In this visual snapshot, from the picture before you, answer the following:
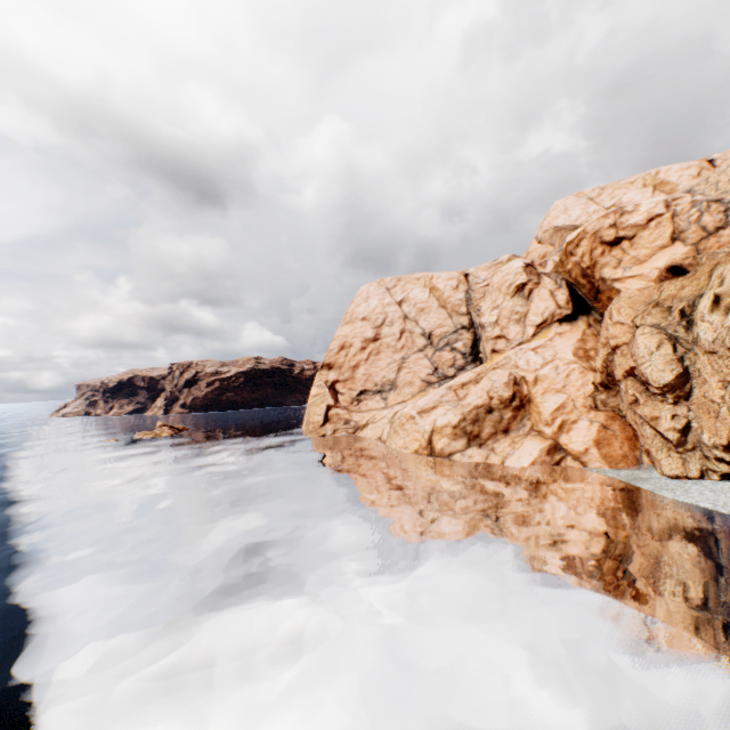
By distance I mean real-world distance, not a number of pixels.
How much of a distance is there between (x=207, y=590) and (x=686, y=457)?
2904 cm

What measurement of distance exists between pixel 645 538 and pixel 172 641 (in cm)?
2075

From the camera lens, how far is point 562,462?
30.9m

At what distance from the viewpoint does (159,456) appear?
44.8m

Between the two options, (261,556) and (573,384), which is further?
(573,384)

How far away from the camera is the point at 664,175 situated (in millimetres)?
56688

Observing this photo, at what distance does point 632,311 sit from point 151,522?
125 feet

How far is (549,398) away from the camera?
1382 inches

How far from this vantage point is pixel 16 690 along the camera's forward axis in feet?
35.5

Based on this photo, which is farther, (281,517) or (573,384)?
(573,384)

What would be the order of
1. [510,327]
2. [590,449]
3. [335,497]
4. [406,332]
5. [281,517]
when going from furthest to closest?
[406,332] > [510,327] > [590,449] > [335,497] > [281,517]

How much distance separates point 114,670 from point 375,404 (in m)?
51.0

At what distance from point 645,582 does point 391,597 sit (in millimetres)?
9921

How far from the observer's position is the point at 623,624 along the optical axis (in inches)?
476

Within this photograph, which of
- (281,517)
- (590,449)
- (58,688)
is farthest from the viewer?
(590,449)

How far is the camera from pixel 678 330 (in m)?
25.2

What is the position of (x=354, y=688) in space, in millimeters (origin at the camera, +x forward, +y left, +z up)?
(10219, 303, -9053)

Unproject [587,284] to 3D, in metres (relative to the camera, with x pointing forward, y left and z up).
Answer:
(42.34, -25.87, 9.33)

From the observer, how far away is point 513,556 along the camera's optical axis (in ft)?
55.0

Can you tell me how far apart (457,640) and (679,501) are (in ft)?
62.2

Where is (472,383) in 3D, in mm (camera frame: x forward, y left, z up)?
(42531, -12560, -2193)

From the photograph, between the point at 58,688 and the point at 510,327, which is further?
the point at 510,327

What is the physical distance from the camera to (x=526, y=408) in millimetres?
35844
